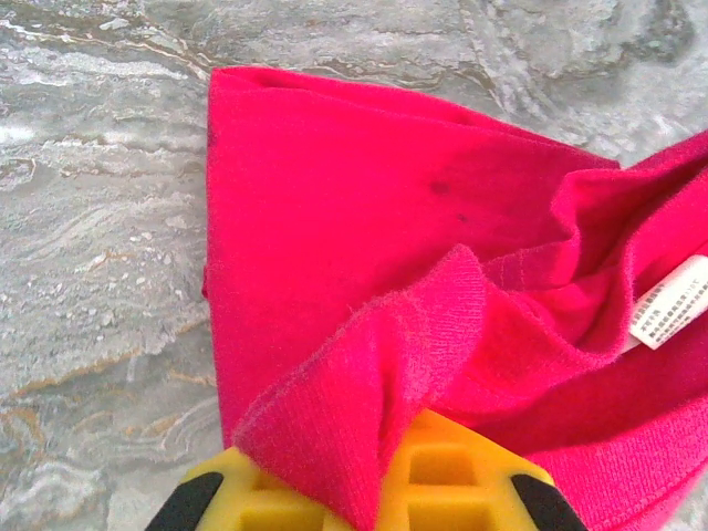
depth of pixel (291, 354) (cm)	18.0
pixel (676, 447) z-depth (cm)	10.3
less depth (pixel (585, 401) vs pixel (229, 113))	pixel (585, 401)
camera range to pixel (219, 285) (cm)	19.1
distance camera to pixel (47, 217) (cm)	21.1
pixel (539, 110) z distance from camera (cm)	30.8
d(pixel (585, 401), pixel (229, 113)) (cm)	19.8
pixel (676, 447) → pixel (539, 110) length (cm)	26.2
